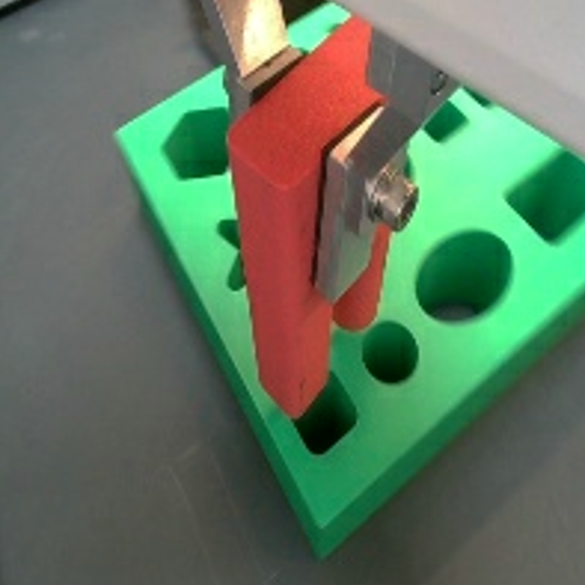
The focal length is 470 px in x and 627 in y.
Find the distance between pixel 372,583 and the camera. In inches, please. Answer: 8.8in
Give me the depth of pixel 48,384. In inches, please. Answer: 10.9in
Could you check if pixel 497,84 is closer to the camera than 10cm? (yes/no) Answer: Yes
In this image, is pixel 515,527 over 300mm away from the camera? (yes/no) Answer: No
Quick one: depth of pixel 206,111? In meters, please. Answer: 0.310m
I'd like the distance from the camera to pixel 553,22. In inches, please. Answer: 2.4in
